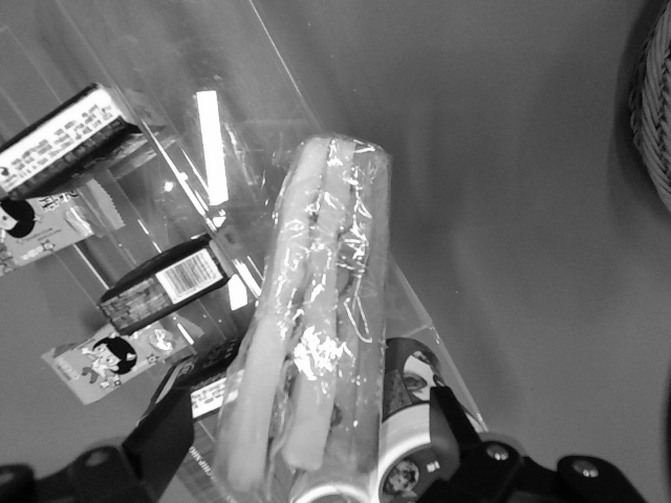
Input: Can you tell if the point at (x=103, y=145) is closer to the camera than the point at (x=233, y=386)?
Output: No
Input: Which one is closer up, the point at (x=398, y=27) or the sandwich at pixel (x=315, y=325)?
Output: The sandwich at pixel (x=315, y=325)
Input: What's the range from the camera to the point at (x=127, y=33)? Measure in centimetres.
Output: 31.2 centimeters
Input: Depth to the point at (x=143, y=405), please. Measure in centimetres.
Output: 40.7 centimeters
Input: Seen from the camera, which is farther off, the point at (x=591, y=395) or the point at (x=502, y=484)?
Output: The point at (x=591, y=395)
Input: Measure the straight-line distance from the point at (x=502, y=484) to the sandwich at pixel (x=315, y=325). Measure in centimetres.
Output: 7.6 centimeters
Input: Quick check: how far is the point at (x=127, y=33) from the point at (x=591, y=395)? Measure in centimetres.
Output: 55.3 centimeters
